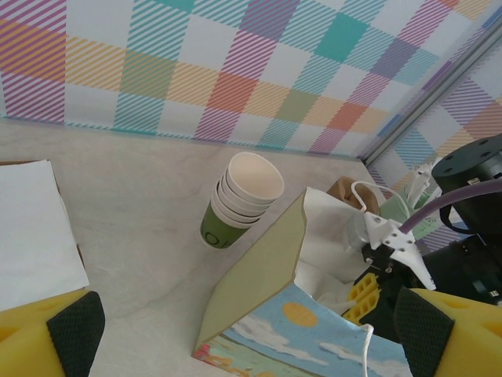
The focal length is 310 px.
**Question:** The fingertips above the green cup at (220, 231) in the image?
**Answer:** No.

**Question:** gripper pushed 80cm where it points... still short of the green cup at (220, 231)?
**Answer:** no

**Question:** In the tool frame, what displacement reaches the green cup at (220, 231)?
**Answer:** The fingertips will meet the green cup at (220, 231) after a gripper-frame move of 4.0cm to the left, 19.9cm down and 33.8cm forward.

